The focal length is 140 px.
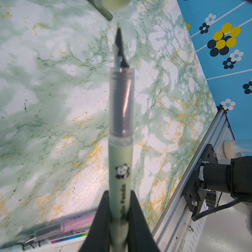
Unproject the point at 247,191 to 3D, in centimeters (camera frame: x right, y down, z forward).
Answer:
(24.2, 12.2, 30.5)

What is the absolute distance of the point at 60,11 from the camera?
201 millimetres

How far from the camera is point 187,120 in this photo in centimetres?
40.4

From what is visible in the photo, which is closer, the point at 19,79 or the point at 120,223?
the point at 120,223

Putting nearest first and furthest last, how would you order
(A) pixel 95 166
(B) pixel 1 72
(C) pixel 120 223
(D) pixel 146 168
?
(C) pixel 120 223 → (B) pixel 1 72 → (A) pixel 95 166 → (D) pixel 146 168

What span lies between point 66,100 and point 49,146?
0.206 feet

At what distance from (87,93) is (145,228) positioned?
0.19 m

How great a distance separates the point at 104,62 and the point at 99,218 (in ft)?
0.76

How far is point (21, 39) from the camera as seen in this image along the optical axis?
0.17 meters

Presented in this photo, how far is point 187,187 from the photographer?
0.35 meters

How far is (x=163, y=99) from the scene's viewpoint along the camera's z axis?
342 millimetres

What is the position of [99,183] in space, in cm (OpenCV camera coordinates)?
(-3.9, 8.0, 21.7)

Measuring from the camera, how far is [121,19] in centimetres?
28.3

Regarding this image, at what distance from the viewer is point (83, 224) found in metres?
0.19

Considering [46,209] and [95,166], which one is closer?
[46,209]

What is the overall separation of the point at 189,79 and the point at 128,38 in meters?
0.25

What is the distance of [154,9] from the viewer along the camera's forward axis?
1.198 ft
